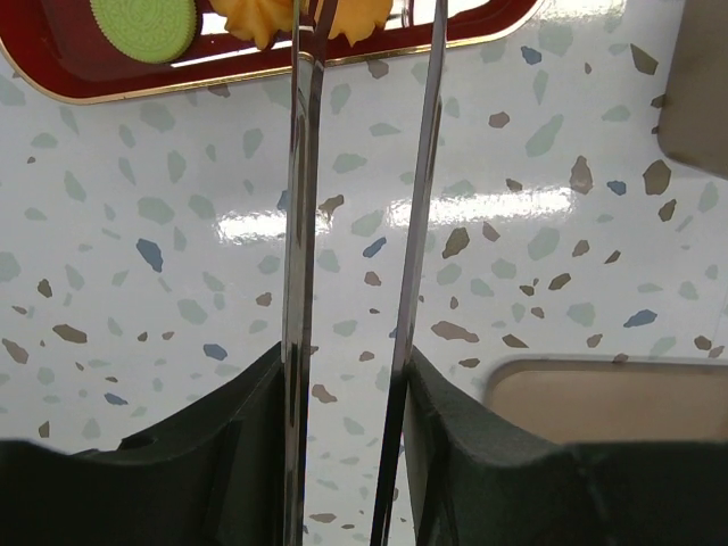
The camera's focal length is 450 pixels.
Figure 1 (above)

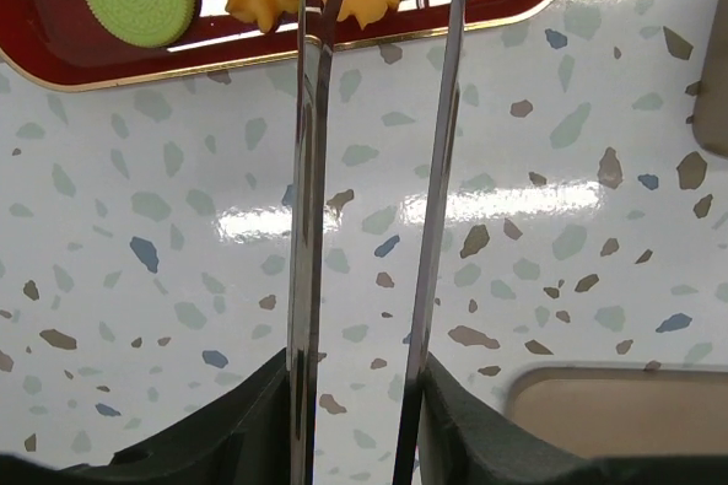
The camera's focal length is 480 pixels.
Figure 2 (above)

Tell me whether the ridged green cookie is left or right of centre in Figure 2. left
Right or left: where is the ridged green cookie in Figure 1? left
